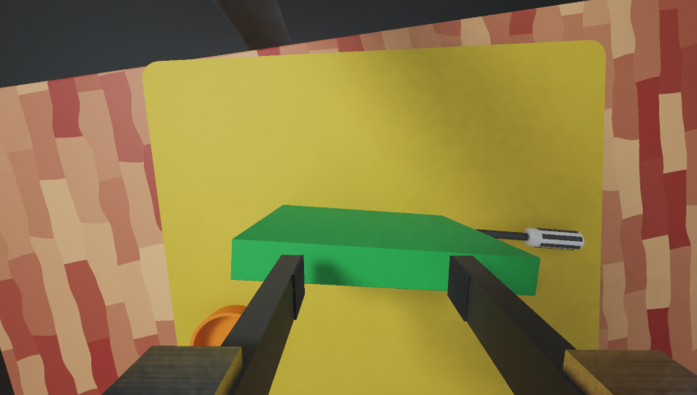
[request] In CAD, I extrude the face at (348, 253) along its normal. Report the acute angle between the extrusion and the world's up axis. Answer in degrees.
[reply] 0 degrees
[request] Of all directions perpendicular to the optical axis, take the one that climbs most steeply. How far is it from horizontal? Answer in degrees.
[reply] 6 degrees
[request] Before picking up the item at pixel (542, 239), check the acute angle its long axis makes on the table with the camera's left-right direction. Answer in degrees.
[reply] 5 degrees
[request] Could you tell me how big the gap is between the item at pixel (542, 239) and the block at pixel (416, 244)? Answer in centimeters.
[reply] 3 centimeters
